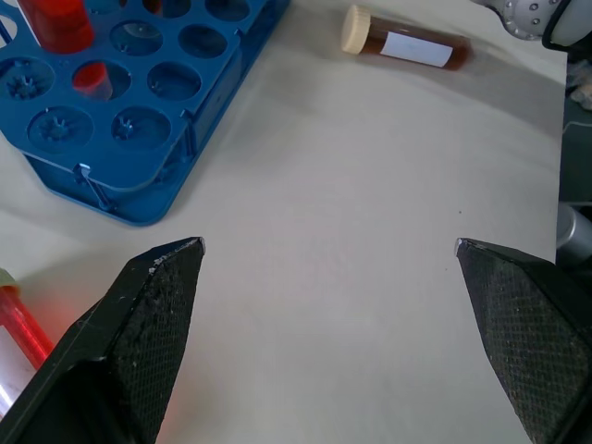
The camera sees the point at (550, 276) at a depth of 2.7 inches.
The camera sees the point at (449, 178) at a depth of 10.2 inches.
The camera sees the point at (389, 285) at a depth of 8.6 inches.
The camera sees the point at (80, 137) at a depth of 6.9 inches.
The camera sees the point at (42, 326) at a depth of 6.9 inches.
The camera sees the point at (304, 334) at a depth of 7.7 inches.
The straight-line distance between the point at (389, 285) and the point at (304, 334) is 2.4 inches.
